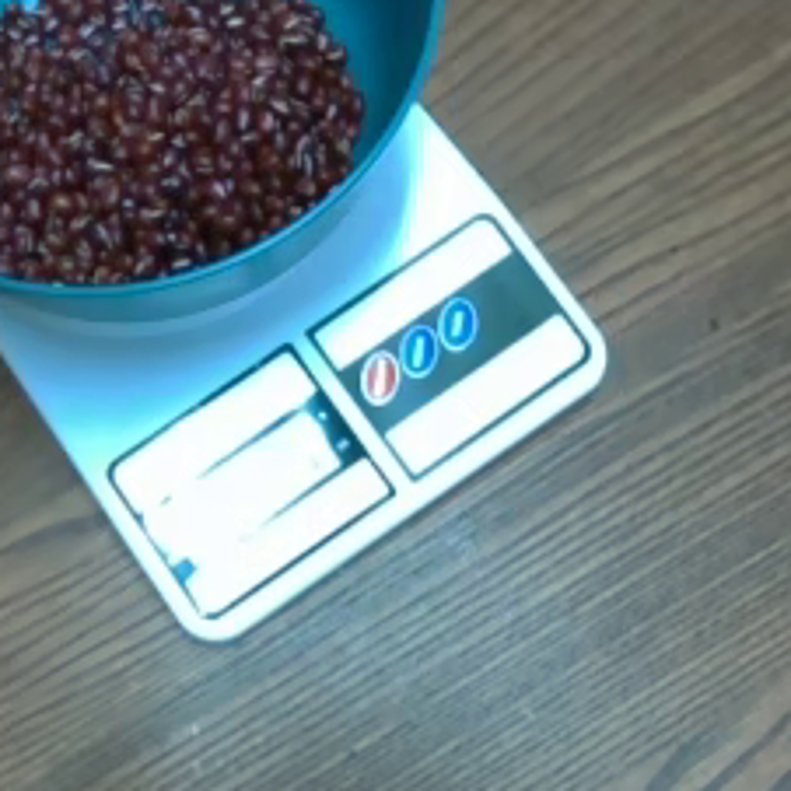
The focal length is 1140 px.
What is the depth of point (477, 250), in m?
0.348
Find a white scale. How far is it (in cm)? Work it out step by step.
Position in the image: (278, 418)
Edges: (78, 472), (494, 194)
Apparent span = √((494 - 78)² + (472 - 194)²) = 500 px
True span ≈ 15.4 cm
Distance = focal length · true span / apparent span = 1140 · 15.4 / 500 = 35.1 cm
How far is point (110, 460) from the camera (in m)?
0.344
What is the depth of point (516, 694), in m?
0.336
